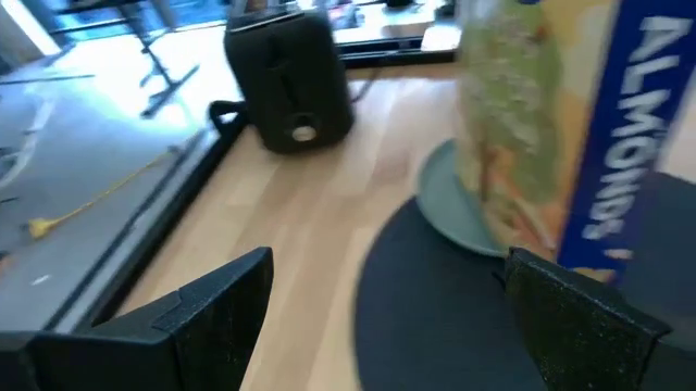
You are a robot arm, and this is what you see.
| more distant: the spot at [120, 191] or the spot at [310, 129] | the spot at [120, 191] |
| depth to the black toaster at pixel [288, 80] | 42 centimeters |
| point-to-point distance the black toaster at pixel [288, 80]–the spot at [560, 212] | 32 centimeters |
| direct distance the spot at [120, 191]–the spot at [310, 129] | 197 centimeters |
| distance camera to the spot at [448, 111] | 50 centimeters |
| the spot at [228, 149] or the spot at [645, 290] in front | the spot at [645, 290] |
